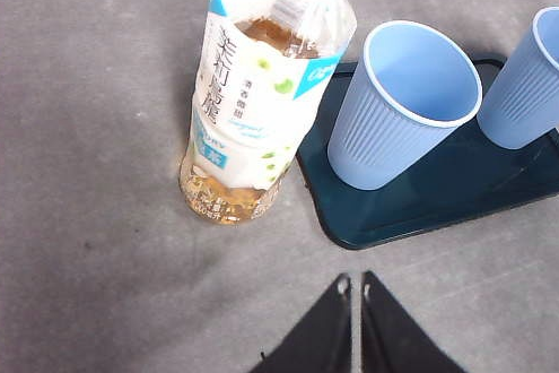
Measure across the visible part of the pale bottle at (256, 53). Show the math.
Real span: about 5.8 cm
Endpoints: (204, 30), (327, 86)
Span in the image = sqrt((327 - 204)^2 + (86 - 30)^2) = 135 px
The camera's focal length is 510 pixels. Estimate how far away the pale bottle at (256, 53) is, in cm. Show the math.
Distance from the camera = focal length * real span / span in the image = 510 * 5.8 / 135 = 21.9 cm
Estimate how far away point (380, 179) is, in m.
0.369
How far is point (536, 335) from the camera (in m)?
0.380
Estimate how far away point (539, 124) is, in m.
0.424
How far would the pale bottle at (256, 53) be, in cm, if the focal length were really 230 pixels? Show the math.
Distance from the camera = focal length * real span / span in the image = 230 * 5.8 / 135 = 9.9 cm
